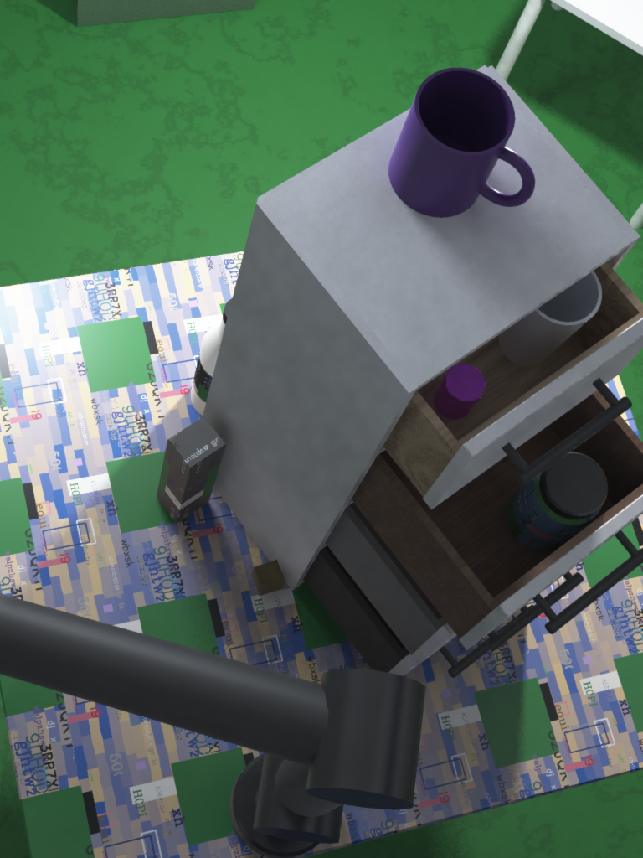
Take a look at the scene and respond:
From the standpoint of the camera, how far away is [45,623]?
1.147 m

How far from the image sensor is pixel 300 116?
9.156 feet

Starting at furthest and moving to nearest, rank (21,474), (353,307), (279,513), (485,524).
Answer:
(21,474) > (279,513) > (485,524) > (353,307)

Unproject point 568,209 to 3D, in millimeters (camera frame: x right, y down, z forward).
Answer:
(202, -180, 1147)

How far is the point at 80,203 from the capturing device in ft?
8.645

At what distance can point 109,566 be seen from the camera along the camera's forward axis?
156.5cm

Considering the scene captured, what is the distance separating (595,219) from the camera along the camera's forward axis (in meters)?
1.147

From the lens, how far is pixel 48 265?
2.577 m

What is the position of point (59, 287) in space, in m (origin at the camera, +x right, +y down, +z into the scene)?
(-0.314, -0.169, 1.679)

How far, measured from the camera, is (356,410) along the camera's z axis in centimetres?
116.1

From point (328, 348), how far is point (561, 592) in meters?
0.425

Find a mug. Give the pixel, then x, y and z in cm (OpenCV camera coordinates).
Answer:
(460, 125), at (11.2, -24.4, 112.7)

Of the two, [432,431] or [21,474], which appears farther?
[21,474]

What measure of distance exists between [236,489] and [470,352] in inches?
20.81

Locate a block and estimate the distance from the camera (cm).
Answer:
(268,577), 156.3 cm

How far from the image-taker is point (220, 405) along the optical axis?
56.73 inches

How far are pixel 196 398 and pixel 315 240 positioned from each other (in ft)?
1.842

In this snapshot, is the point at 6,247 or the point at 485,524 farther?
the point at 6,247

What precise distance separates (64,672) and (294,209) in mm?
414
